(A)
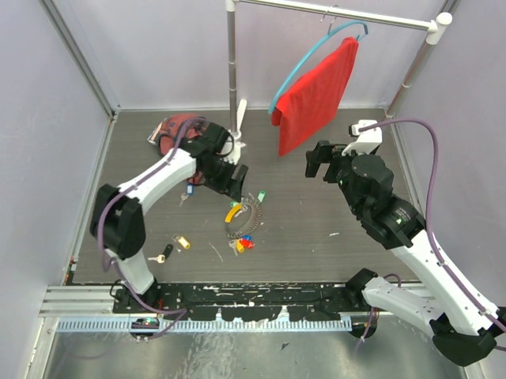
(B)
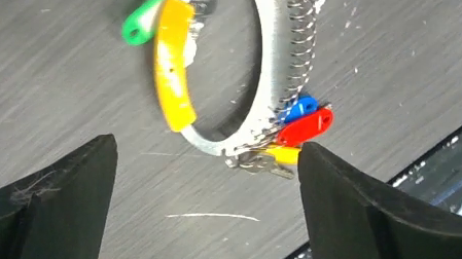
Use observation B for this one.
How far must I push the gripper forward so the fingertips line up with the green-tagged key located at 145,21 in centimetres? 8.5 centimetres in the pointing direction.
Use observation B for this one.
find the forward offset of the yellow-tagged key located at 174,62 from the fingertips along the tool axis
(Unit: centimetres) About 7.8 centimetres.
